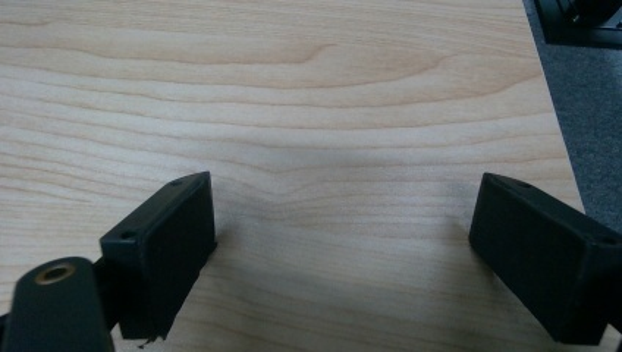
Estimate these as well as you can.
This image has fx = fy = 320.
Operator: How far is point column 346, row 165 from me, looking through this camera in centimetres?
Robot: 11 cm from the camera.
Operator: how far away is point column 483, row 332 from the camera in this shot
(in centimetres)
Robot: 9 cm.
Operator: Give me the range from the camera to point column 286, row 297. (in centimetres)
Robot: Depth: 9 cm.
